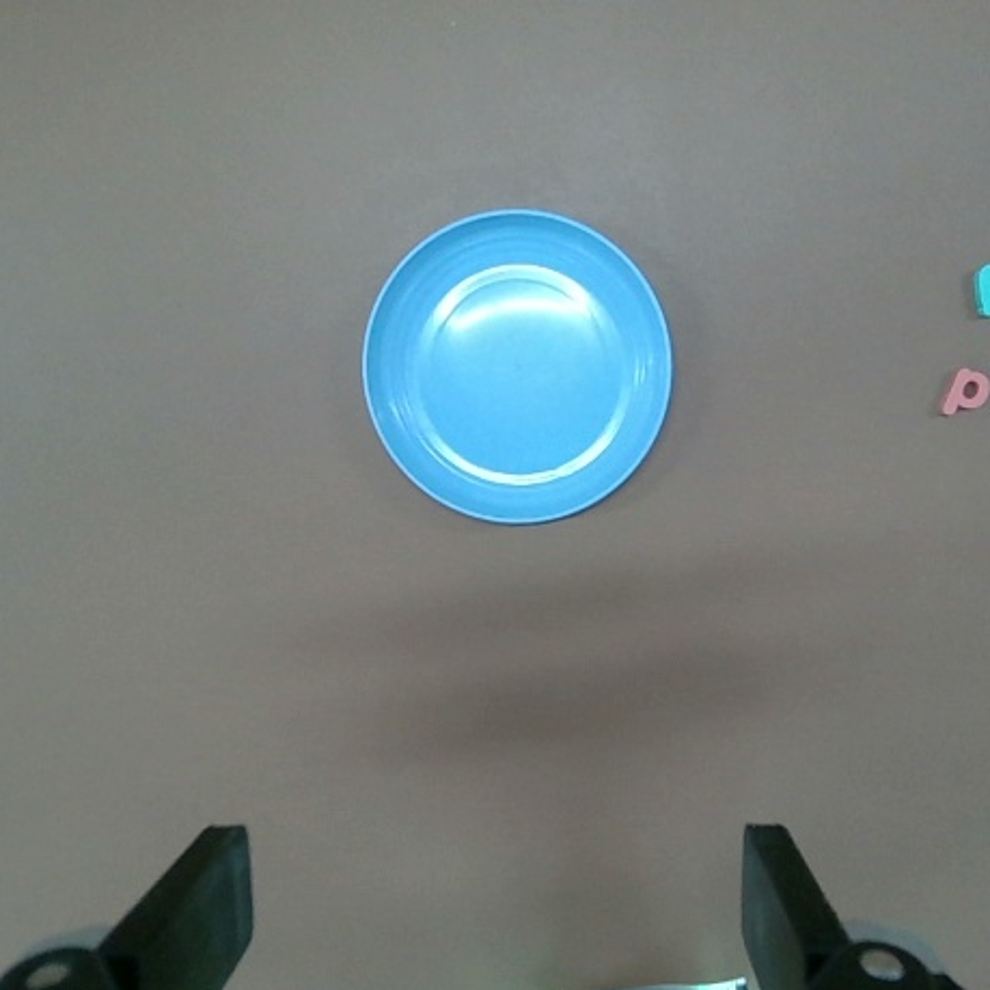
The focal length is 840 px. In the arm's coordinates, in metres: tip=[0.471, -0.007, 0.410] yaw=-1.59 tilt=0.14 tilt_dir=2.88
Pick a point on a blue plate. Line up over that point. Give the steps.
Blue plate: pixel (514, 344)
Going straight down, the gripper lands at: (556, 487)
Error right in the image ≈ -0.027 m
Error up in the image ≈ 0.094 m
Image right, in the arm's axes = (cos(yaw), sin(yaw)) = (cos(-1.59), sin(-1.59)) = (-0.019, -1.000)
Image up, in the arm's axes = (-sin(yaw), cos(yaw)) = (1.000, -0.019)
Move = error right · image right + error up · image up = -0.027 · (-0.019, -1.000) + 0.094 · (1.000, -0.019) = (0.095, 0.025) m
Target = tip + move = (0.471, -0.007) + (0.095, 0.025) = (0.566, 0.018) m
Distance to move = √(0.095² + 0.025²) = 0.098 m
Lined up before the move (within 0.02 m)? 0.098 ≥ 0.02, so no
